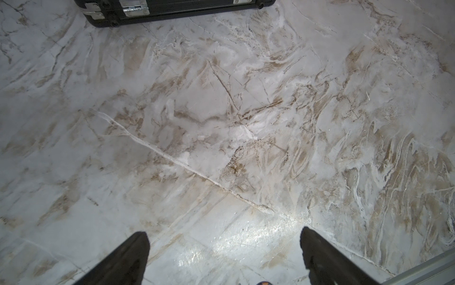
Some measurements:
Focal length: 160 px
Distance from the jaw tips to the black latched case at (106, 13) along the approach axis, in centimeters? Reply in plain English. Along the tool axis, the black latched case at (106, 13) sits beyond the tool tip by 20.1 centimeters.
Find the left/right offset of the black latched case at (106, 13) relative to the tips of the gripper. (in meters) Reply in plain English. With respect to the gripper tips, the lateral displacement of the black latched case at (106, 13) is 0.157 meters left.
